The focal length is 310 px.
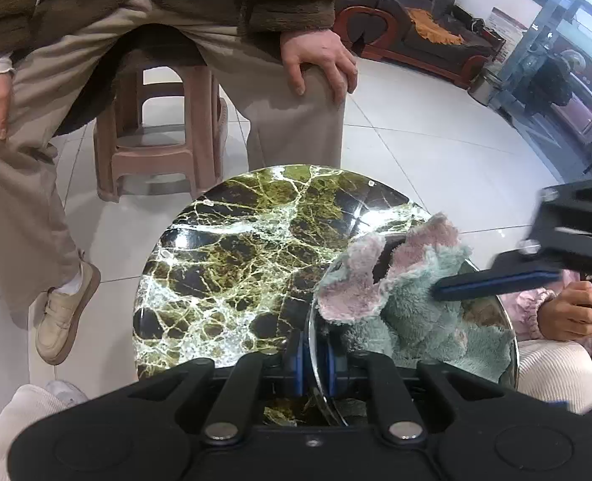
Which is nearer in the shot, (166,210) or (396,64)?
(166,210)

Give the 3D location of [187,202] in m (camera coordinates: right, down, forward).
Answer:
(-0.302, -0.109, 0.837)

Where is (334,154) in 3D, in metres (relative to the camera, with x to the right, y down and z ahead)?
(0.069, -0.159, 0.557)

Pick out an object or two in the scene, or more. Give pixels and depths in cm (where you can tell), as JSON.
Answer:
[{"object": "sofa", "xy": [425, 32], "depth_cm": 164.8}, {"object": "shiny metal bowl", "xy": [512, 342]}, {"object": "round green marble table", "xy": [231, 271], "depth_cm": 20.9}, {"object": "pink plastic stool", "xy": [160, 145]}]

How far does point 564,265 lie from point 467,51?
253.1 cm

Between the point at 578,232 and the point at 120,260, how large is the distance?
82.6 cm

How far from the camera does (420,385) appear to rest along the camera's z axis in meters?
0.08

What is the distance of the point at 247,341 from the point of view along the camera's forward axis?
0.603 ft

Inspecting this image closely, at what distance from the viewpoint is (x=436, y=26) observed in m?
1.73

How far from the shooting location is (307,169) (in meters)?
0.28

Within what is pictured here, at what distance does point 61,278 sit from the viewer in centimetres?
49.3

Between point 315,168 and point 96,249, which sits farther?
point 96,249

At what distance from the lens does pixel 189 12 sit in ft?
1.26

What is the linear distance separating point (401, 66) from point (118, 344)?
7.498ft

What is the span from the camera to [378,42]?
168.5 cm

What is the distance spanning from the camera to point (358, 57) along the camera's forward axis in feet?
5.79

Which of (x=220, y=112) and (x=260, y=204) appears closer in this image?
(x=260, y=204)

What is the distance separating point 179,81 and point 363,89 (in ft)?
3.19
